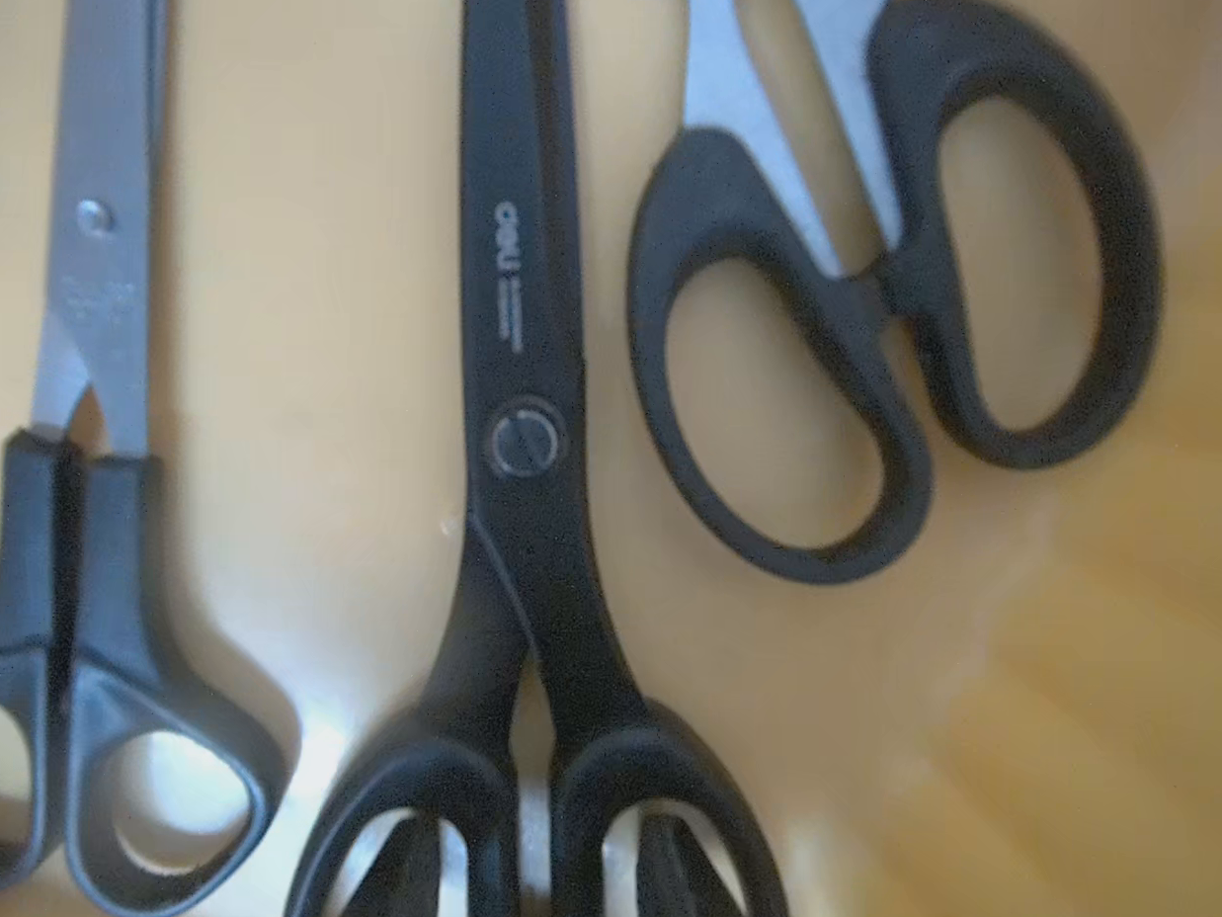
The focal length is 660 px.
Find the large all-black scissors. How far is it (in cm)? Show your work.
Position in the image: (918, 54)
Endpoints: (640, 206), (1155, 221)
Span in the image = sqrt((1155 - 640)^2 + (221 - 206)^2) = 515 px
Actual span ≈ 5.9 cm
Distance from the camera = focal length * actual span / span in the image = 660 * 5.9 / 515 = 7.6 cm
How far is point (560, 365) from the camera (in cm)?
8.0
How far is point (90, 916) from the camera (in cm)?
10.0
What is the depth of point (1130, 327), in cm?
7.9
